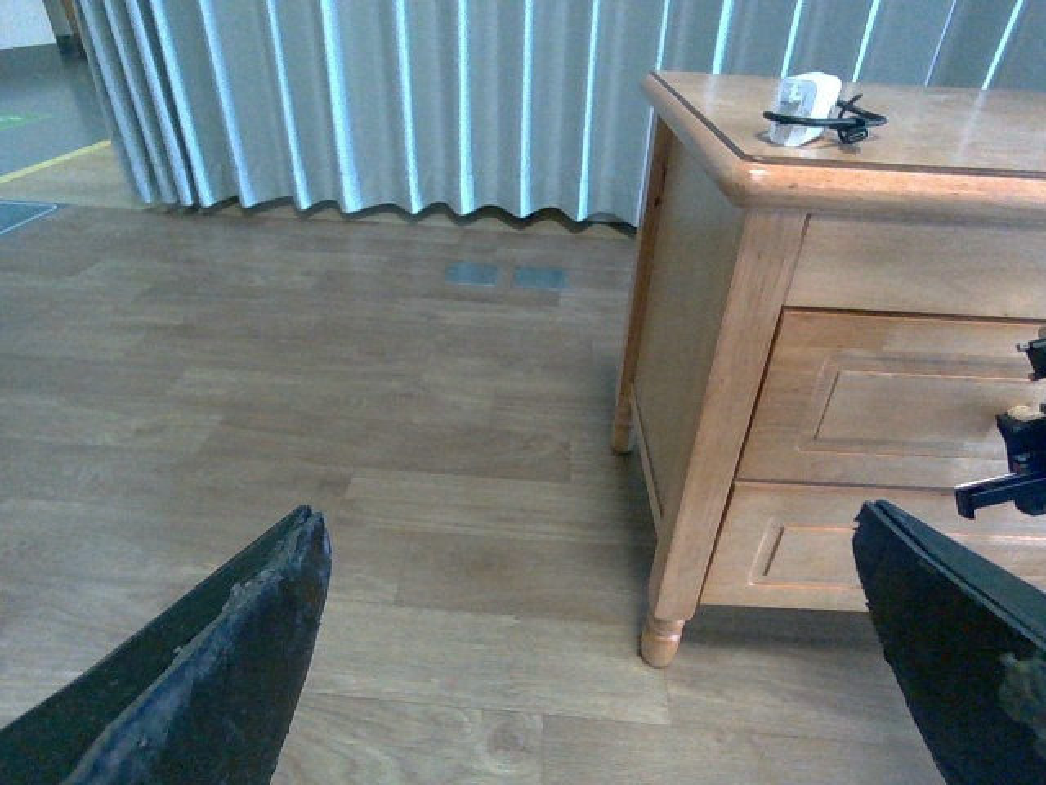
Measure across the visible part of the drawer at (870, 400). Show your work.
Real span ≈ 18.2 cm
Endpoints: (761, 395), (1009, 407)
Span in pixels = sqrt((1009 - 761)^2 + (407 - 395)^2) = 248 px
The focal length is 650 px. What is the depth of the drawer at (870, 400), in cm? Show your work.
Distance = focal length * real span / span in pixels = 650 * 18.2 / 248 = 47.7 cm
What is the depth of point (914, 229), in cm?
39.4
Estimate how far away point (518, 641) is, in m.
0.695
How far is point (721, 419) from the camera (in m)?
0.478
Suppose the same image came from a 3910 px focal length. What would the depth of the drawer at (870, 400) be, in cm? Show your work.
Distance = focal length * real span / span in pixels = 3910 * 18.2 / 248 = 286.9 cm
